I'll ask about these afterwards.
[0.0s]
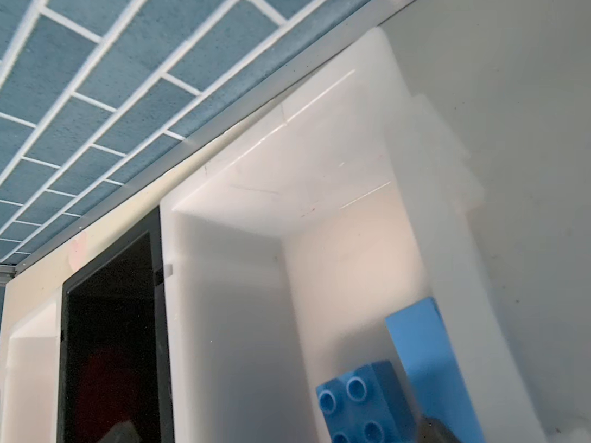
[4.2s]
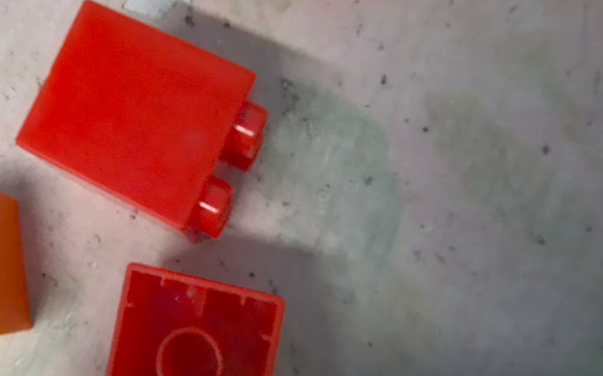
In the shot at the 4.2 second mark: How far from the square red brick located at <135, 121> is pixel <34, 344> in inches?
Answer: About 2.5 inches
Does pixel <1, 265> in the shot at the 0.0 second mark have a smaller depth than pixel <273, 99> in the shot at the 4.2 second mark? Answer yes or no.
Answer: No
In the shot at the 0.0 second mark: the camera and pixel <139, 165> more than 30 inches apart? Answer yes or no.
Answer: No
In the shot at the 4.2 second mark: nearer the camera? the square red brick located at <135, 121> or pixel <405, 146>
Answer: The square red brick located at <135, 121>
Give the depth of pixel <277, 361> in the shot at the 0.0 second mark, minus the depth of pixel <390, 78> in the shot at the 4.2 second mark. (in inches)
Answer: 1.7 inches
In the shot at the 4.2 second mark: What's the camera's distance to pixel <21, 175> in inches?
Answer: About 4.7 inches
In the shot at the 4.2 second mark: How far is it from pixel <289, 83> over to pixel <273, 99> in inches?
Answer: About 0.2 inches
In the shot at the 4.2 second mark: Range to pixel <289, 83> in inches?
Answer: About 5.3 inches
